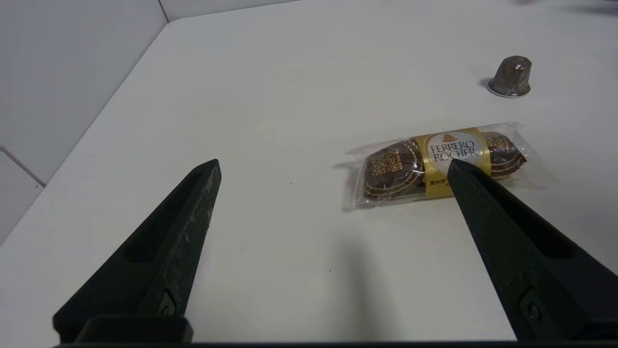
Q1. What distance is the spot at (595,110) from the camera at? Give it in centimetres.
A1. 25.8

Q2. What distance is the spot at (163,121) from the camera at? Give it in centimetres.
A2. 33.2

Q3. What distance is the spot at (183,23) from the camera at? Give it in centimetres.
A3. 54.7

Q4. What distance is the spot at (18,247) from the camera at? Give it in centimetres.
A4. 23.5

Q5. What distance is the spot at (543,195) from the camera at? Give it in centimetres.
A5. 20.7

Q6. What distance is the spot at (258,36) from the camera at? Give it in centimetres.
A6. 46.1

